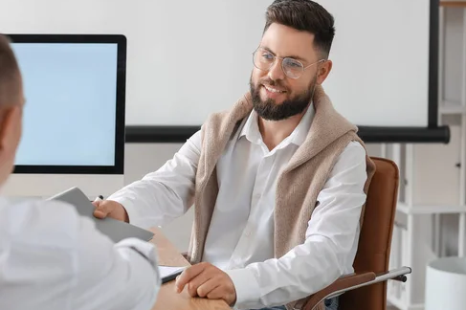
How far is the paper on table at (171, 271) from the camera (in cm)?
166.5
